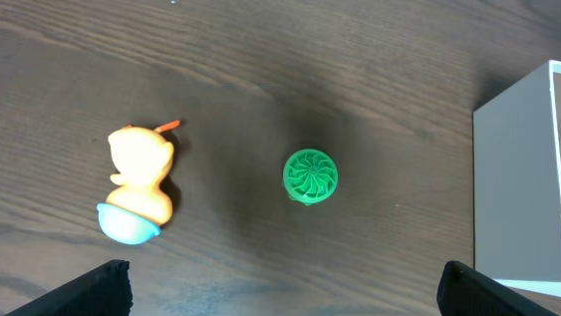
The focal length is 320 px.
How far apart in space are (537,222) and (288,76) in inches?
10.59

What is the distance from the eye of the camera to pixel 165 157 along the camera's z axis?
285 millimetres

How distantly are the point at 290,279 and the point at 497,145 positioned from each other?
9.64 inches

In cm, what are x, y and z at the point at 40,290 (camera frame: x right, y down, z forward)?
(-20.6, 11.4, 27.2)

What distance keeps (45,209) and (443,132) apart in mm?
412

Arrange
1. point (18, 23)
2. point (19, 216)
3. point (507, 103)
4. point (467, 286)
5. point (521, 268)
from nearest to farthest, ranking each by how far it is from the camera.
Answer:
point (467, 286) < point (521, 268) < point (19, 216) < point (507, 103) < point (18, 23)

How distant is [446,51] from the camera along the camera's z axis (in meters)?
0.399

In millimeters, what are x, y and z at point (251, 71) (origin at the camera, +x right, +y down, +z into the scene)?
(-32, -96, 362)

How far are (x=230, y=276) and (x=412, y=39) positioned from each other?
34.5cm

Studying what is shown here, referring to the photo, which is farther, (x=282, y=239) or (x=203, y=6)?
(x=203, y=6)

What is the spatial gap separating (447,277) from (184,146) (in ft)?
0.926

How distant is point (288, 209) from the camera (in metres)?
0.315

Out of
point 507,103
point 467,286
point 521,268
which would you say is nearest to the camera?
point 467,286

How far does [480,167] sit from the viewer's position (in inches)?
13.35

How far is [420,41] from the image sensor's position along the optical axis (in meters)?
0.399

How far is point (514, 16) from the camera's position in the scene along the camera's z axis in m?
0.429

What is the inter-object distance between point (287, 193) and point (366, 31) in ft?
0.743

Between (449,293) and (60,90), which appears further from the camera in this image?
(60,90)

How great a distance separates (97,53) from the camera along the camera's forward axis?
0.351m

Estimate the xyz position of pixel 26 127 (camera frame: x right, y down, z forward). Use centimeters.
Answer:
(-25.1, -3.1, 31.7)

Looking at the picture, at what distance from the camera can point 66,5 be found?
36.8 centimetres

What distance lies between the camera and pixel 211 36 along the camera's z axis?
0.372 metres

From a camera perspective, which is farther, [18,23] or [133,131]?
[18,23]
